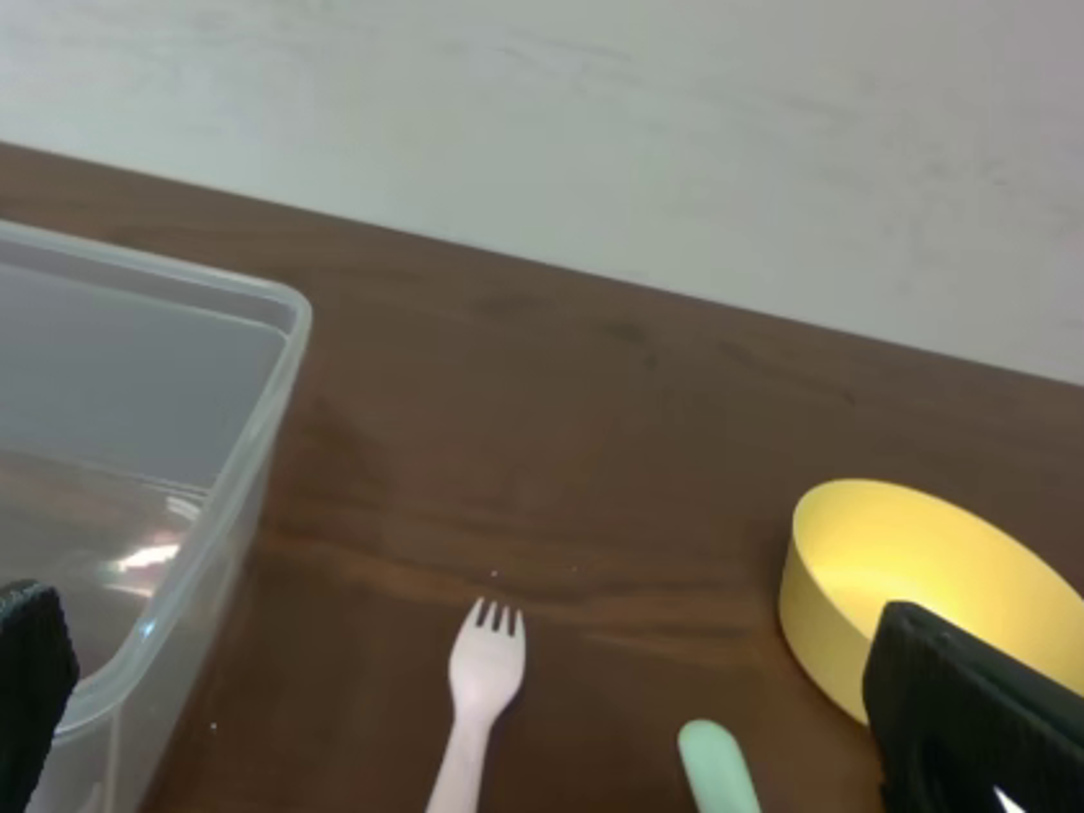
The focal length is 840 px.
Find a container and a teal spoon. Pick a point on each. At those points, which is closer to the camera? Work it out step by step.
Container: at (889, 544), depth: about 36.5 cm
Teal spoon: at (711, 757), depth: about 27.7 cm
Depths: 27.7 < 36.5
Closer: teal spoon
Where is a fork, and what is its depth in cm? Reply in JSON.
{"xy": [490, 652], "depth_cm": 29.7}
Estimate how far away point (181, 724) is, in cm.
25.8
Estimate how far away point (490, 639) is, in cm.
30.2
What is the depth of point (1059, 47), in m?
0.51
